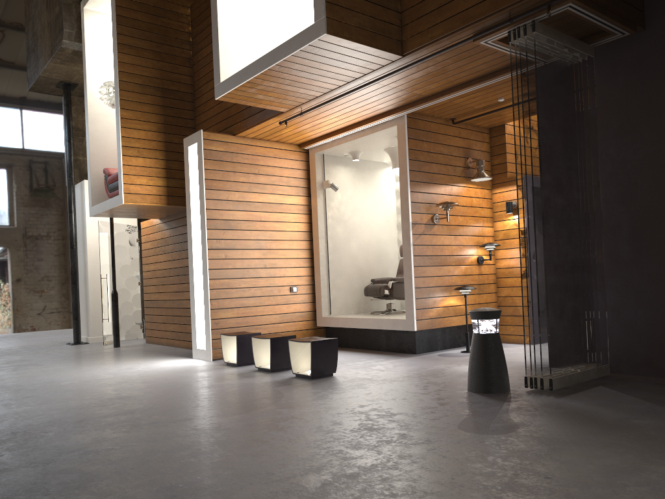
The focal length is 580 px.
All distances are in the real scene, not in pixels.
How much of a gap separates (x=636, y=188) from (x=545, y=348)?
69.5 inches

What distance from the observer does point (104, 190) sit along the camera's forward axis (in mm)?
9429

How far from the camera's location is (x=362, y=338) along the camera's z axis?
8.19m

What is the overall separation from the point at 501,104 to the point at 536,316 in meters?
3.41

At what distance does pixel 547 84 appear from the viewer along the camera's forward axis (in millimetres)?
4703

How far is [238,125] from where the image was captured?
7.85 meters

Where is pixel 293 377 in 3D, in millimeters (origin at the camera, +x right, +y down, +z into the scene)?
(-401, 1032, 5964)

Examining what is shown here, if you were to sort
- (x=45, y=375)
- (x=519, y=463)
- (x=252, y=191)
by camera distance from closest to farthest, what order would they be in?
(x=519, y=463)
(x=45, y=375)
(x=252, y=191)

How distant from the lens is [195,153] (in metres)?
7.82

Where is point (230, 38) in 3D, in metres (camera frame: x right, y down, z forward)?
(-1.13, -2.66, 6.39)

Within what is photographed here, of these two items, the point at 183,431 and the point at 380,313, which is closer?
the point at 183,431

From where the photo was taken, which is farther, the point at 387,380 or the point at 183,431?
the point at 387,380

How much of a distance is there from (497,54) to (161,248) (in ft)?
21.9

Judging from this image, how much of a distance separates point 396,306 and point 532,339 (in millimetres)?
4866

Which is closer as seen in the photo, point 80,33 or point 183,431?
point 183,431

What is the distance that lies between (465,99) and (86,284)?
819 centimetres

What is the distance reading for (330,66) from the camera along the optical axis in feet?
18.3

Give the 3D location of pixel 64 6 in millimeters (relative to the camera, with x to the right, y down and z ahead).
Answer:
(-4364, -4420, 9370)

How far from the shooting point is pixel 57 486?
290cm

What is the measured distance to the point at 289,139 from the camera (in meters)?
8.30

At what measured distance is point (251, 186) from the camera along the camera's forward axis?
319 inches

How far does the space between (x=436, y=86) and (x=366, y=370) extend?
3.19 meters

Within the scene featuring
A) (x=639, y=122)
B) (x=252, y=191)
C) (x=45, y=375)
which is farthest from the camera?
(x=252, y=191)
